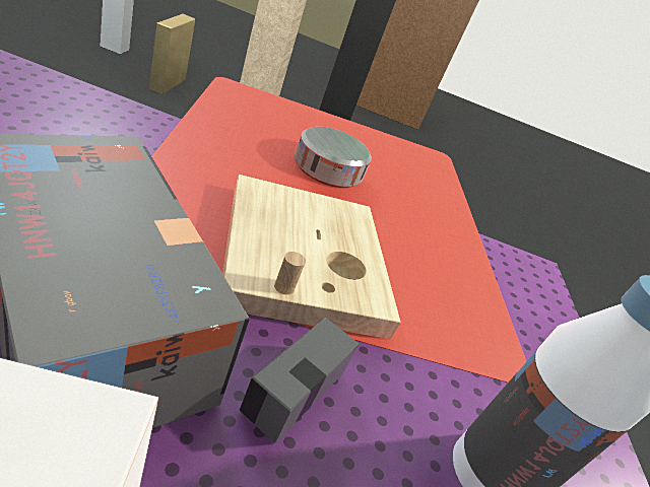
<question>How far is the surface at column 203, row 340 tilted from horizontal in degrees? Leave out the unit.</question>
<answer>90</answer>
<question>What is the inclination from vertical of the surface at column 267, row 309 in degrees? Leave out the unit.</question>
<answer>0</answer>
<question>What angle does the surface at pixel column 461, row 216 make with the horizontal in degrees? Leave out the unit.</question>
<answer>0</answer>
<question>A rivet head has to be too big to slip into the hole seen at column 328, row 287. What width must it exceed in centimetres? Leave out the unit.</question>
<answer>1.1</answer>
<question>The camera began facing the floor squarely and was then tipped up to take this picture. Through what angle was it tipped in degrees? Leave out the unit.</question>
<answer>56</answer>
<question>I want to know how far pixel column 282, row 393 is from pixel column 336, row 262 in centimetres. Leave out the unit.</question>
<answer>17.0</answer>
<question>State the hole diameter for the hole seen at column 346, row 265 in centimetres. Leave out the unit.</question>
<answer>3.5</answer>
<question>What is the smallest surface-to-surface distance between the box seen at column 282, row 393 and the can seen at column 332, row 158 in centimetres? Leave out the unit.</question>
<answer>23.8</answer>
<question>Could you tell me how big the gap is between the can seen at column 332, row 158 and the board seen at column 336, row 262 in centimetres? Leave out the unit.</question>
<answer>5.5</answer>
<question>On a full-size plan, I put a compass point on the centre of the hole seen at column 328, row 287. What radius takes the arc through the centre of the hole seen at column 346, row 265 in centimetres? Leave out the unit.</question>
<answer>3.7</answer>
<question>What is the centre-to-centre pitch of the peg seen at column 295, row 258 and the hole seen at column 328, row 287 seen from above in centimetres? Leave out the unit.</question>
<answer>3.6</answer>
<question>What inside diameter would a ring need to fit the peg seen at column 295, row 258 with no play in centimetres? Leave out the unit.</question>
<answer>1.5</answer>
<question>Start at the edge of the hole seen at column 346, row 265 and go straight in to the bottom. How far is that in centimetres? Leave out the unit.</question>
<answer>1.7</answer>
